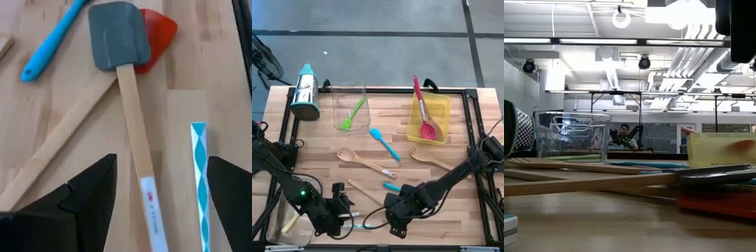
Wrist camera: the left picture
Q1. does the slim teal-and-white patterned utensil at pixel (200, 181) sit further than 30 cm away from the lens
(A) No (B) Yes
A1. (A)

Q2. does the wooden handle at pixel (141, 160) sit further than 10 cm away from the lens
(A) Yes (B) No
A2. (A)

Q3. does the grey spatula at pixel (120, 34) sit further than 50 cm away from the lens
(A) Yes (B) No
A3. (B)

Q4. does point (11, 73) sit further than 10 cm away from the lens
(A) No (B) Yes
A4. (B)

Q5. does point (196, 16) sit further than 45 cm away from the lens
(A) No (B) Yes
A5. (A)

